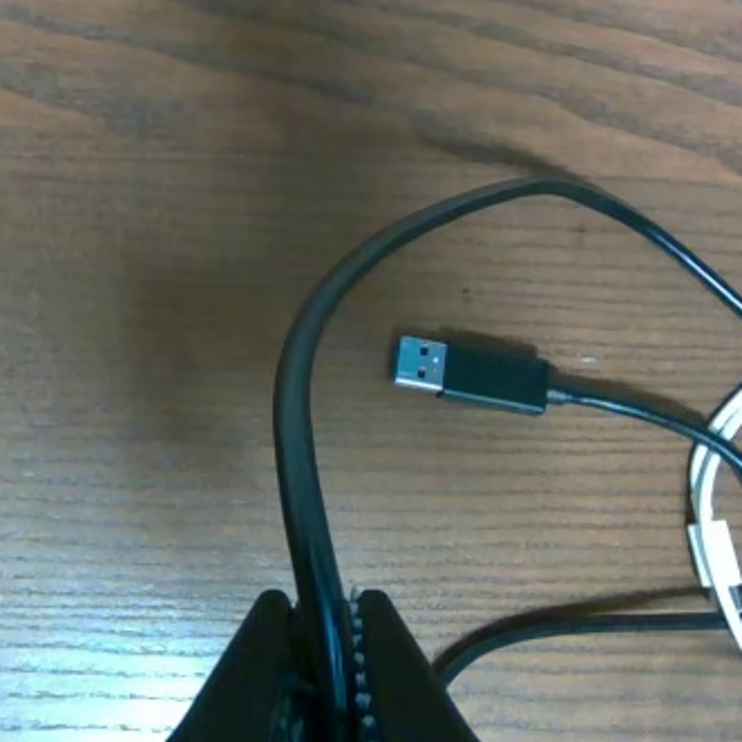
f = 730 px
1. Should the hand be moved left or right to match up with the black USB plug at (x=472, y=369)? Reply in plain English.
Right, I think.
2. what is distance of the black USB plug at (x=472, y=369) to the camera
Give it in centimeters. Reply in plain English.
It's about 18.5 cm away.
